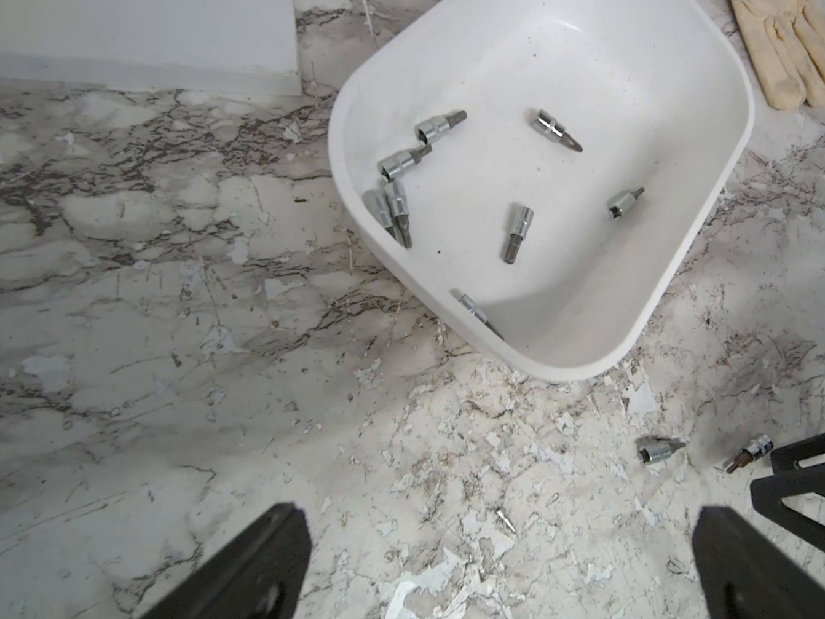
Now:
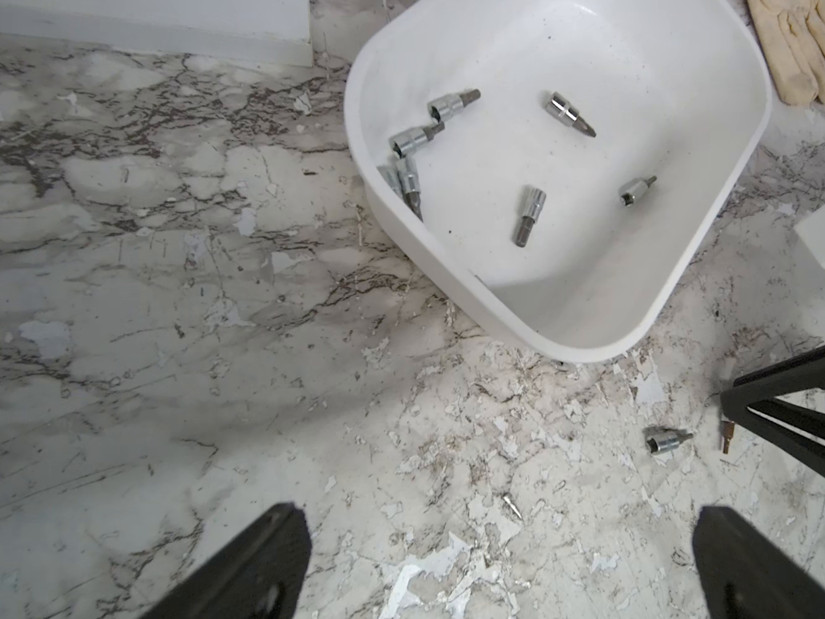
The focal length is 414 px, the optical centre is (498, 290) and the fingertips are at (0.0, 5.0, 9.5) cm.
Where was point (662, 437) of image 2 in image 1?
[654, 447]
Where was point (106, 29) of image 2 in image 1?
[99, 71]
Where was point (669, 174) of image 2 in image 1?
[657, 185]
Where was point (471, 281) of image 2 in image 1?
[454, 306]
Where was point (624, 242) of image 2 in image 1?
[612, 254]
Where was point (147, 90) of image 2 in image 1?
[141, 126]
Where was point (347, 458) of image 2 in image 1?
[341, 478]
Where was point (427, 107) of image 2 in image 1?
[414, 130]
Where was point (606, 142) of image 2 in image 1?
[593, 156]
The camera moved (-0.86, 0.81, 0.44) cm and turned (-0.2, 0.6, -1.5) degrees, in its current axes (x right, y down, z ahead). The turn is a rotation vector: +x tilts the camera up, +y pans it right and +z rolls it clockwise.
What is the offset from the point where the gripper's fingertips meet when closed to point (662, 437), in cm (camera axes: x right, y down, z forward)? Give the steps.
Match in image 1: (654, 447)
Lens distortion: small
With the camera's turn undone = (654, 447) rotated by (0.2, -0.6, 1.5) degrees = (645, 449)
Shift in x = 645 - 662 = -17 px
Pixels from centre = 645 - 498 = 147 px
Depth = (focal length * move right - pixels from centre * move ahead) / shift = (414 * (-0.86) - 147 * 0.44) / (-17) = (-356.04 - 64.68) / (-17) = -420.72 / (-17) = 24.7 cm
Right of the camera: about 9.8 cm
Down from the camera: about 8.2 cm
Offset = (right, down, depth) - fingertips = (9.8, 8.2, 24.7) - (0.0, 5.0, 9.5) = (9.8, 3.2, 15.2) cm
Between the fingers? no
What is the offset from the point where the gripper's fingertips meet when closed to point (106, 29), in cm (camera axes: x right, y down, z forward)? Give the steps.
Match in image 1: (99, 71)
Lens distortion: small, but non-square pixels can throw off triangulation
Depth by eye: about 18.2 cm
Right of the camera: about -17.3 cm
Down from the camera: about -10.8 cm
Offset = (right, down, depth) - fingertips = (-17.3, -10.8, 18.2) - (0.0, 5.0, 9.5) = (-17.3, -15.8, 8.7) cm
Between the fingers? no
